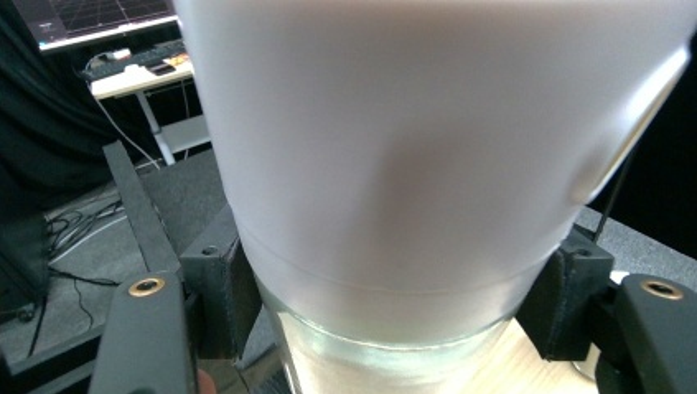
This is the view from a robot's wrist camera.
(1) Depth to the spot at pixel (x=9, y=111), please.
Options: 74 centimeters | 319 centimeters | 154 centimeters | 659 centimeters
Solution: 154 centimeters
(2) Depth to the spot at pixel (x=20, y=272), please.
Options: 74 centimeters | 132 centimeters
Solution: 132 centimeters
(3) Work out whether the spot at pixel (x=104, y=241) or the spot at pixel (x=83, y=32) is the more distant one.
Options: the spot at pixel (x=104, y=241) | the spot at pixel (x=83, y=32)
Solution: the spot at pixel (x=104, y=241)
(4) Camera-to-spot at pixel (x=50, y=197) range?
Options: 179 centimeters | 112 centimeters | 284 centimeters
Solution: 179 centimeters
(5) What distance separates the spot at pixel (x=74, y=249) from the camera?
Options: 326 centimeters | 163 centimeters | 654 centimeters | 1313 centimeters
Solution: 163 centimeters
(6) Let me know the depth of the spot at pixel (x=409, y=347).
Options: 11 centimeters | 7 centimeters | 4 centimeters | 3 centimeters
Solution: 7 centimeters
